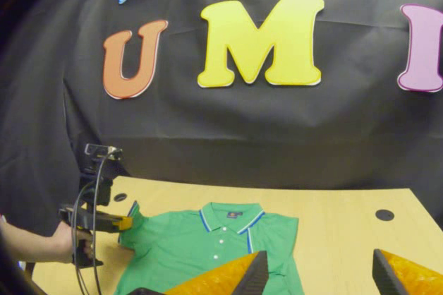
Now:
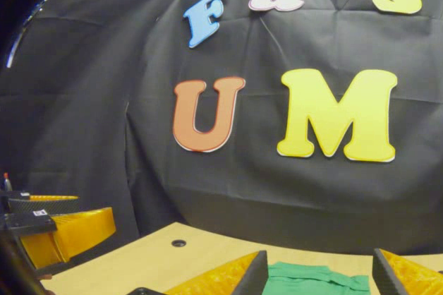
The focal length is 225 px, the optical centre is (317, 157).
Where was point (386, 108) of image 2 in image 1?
[311, 30]
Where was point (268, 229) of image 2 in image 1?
[198, 167]
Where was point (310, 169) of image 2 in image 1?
[231, 98]
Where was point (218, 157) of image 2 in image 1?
[144, 99]
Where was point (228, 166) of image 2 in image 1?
[155, 108]
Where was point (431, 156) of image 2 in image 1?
[362, 79]
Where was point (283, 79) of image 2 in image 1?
[203, 13]
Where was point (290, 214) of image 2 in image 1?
[216, 149]
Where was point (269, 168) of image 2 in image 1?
[192, 102]
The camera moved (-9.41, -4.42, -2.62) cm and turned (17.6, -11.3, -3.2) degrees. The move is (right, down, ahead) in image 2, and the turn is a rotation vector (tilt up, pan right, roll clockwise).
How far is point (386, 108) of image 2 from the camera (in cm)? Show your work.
Same point in image 1: (311, 30)
Lens distortion: too large to triangulate
Depth ≈ 62.9 cm
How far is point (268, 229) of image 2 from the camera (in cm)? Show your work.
Same point in image 1: (198, 167)
Lens distortion: too large to triangulate
Depth ≈ 70.7 cm
